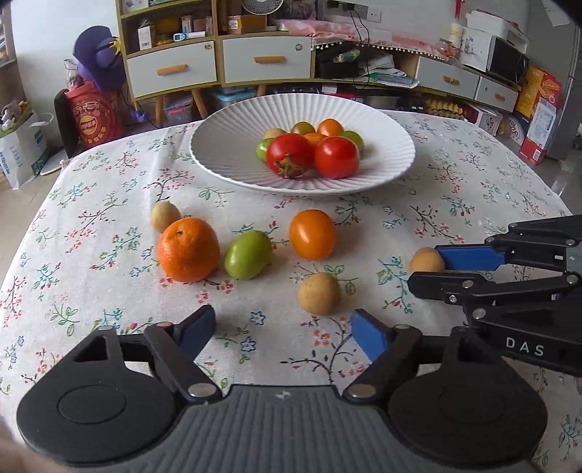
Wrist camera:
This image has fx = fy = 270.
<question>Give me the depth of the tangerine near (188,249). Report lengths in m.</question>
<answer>0.154 m</answer>
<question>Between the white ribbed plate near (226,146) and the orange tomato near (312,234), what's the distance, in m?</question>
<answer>0.137 m</answer>
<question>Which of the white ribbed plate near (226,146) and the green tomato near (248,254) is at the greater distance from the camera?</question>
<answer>the white ribbed plate</answer>
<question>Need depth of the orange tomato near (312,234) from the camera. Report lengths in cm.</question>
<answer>17.3 cm</answer>
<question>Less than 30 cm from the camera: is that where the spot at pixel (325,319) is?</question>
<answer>yes</answer>
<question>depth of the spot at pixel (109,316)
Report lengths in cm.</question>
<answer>15.3 cm</answer>
